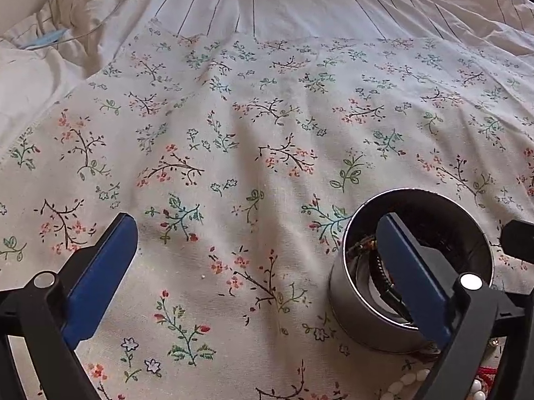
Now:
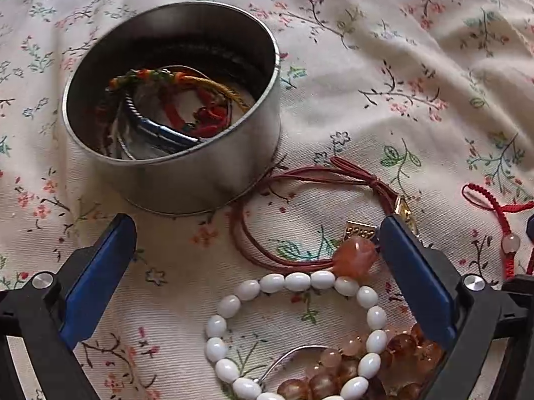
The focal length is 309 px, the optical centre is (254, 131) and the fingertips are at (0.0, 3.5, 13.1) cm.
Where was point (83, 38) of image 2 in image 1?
[278, 139]
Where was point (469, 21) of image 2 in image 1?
out of view
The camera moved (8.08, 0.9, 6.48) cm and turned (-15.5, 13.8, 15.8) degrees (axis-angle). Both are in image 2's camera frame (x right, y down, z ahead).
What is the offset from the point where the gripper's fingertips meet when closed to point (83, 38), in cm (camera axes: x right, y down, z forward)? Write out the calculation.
Match in image 1: (278, 139)
Lens distortion: too large to triangulate
Estimated depth ≈ 21.0 cm
Right of the camera ≈ -13.6 cm
Down from the camera ≈ -7.4 cm
Offset = (right, down, depth) - fingertips = (-13.6, -7.4, 21.0) - (0.0, 3.5, 13.1) = (-13.6, -10.9, 7.9) cm
Would closing now pinch that exact spot? no
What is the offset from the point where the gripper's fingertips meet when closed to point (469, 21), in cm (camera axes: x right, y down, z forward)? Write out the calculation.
Match in image 1: out of view, so can't triangulate
Estimated depth ≈ 17.8 cm
Right of the camera ≈ 16.0 cm
Down from the camera ≈ -8.2 cm
Offset = (right, down, depth) - fingertips = (16.0, -8.2, 17.8) - (0.0, 3.5, 13.1) = (16.0, -11.7, 4.7) cm
Would closing now pinch that exact spot? no
